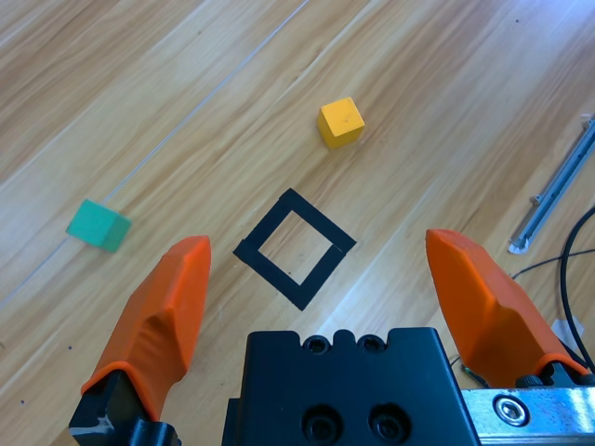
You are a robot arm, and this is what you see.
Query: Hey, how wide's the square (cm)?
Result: 10.1
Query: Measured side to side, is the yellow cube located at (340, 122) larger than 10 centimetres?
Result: no
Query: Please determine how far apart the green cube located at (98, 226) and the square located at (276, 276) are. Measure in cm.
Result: 19.6
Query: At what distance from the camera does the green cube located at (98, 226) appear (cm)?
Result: 37.7
